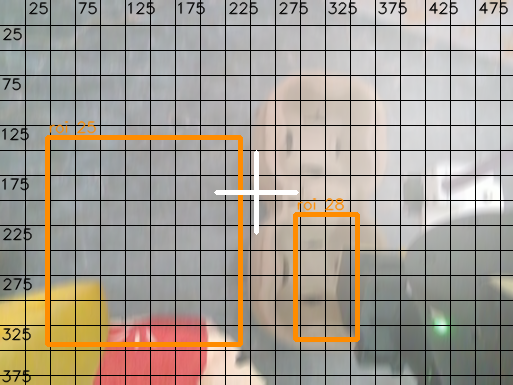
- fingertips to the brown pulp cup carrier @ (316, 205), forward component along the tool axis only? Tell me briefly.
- 21.8 centimeters ahead.
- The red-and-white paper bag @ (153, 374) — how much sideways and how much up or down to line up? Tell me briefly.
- Jog 4.8 centimeters left and 7.3 centimeters down.
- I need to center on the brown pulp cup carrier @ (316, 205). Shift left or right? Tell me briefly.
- From what I can see, right.
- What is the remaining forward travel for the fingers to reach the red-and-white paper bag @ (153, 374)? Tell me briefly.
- Around 3.5 centimeters forward.
